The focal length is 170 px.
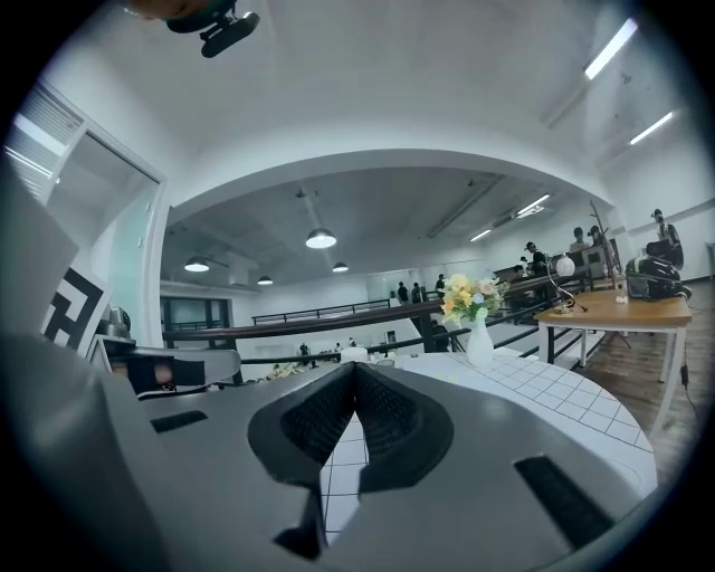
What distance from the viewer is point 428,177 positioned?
298.2cm

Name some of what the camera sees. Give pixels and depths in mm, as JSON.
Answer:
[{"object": "white cup", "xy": [353, 354], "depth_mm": 471}]

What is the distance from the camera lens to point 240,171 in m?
1.066

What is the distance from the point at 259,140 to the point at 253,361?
1.841 meters

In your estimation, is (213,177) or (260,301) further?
(260,301)

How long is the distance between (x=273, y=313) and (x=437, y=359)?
230.45 inches

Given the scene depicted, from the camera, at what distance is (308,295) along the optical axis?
218.80 inches

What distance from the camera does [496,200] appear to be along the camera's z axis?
3.662 m

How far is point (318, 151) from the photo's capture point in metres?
1.073

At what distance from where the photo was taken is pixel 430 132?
44.04 inches

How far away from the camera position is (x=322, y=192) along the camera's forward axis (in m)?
3.090

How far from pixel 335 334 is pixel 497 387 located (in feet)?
19.733

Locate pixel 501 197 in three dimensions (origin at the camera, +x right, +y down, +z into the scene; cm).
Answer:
(385.4, -230.0, 348.1)

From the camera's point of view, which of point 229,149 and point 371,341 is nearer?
point 229,149

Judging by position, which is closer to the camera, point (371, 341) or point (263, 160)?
point (263, 160)

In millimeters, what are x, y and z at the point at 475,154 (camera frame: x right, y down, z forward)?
(1011, -1103, 1080)

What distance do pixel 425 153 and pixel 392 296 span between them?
4.741 meters

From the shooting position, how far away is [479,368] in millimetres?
496
